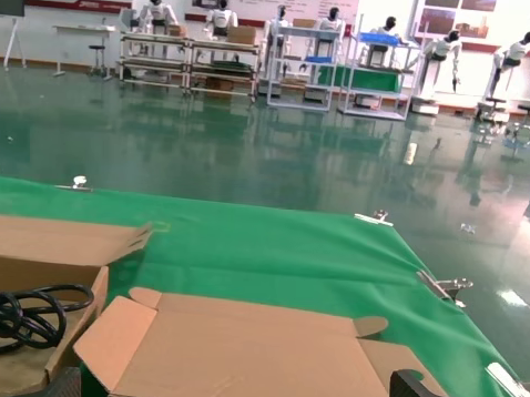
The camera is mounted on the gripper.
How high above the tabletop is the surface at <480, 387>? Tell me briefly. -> It's 0.0 inches up.
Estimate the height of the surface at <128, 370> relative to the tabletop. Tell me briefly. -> Its height is 1.5 inches.
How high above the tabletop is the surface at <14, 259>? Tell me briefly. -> It's 1.9 inches up.
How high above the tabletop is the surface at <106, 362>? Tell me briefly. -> Its height is 1.8 inches.
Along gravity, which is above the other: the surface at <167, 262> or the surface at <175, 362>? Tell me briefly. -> The surface at <175, 362> is higher.
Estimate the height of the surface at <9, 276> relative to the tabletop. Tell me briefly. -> It's 1.1 inches up.
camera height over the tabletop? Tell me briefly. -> The camera is at 12.2 inches.
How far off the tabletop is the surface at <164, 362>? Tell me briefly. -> Its height is 1.3 inches.
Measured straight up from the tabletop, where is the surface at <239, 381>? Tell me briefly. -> Its height is 1.4 inches.
